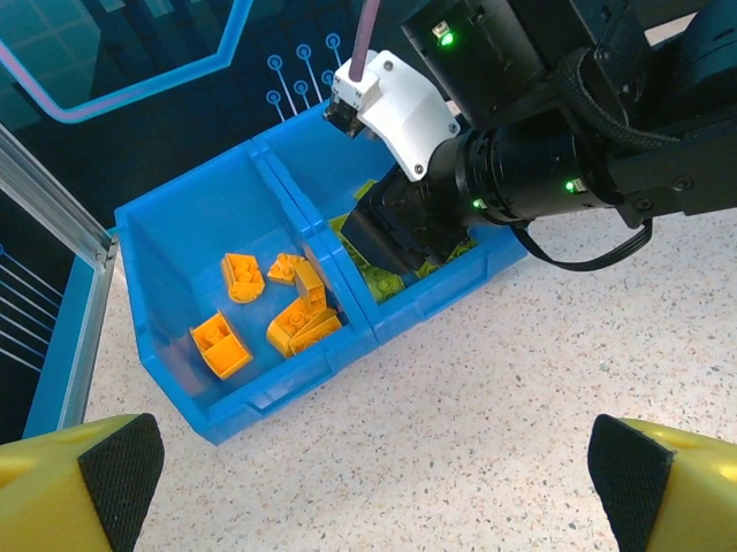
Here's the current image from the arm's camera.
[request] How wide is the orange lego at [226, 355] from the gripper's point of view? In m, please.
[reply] 0.032 m
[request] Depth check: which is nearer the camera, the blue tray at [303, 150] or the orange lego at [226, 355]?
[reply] The orange lego
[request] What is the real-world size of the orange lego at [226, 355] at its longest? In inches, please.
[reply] 2.1 in
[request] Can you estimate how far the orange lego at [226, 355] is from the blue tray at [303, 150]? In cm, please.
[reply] 22.8 cm
